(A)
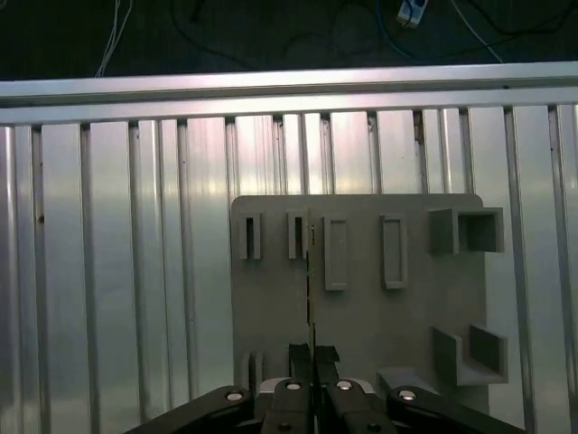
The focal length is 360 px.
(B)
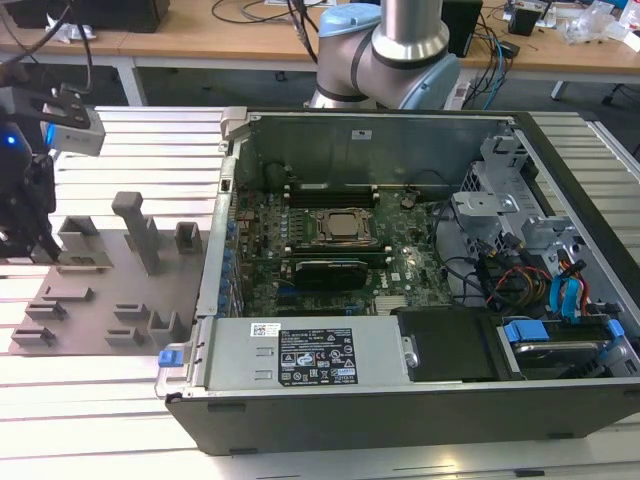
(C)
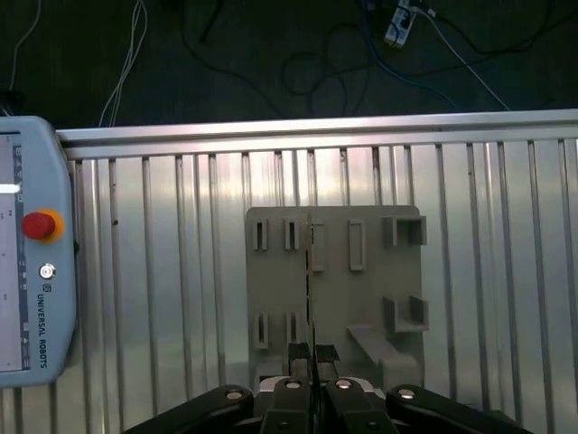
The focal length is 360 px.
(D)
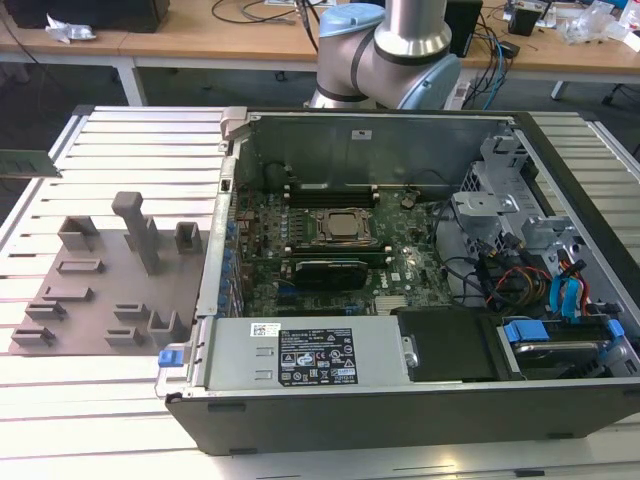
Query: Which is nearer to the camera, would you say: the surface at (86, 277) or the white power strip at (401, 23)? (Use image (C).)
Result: surface at (86, 277)
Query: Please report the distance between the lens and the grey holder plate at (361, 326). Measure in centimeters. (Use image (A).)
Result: 29
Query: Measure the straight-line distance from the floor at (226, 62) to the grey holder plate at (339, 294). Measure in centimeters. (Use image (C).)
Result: 112
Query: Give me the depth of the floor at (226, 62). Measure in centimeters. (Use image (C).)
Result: 128
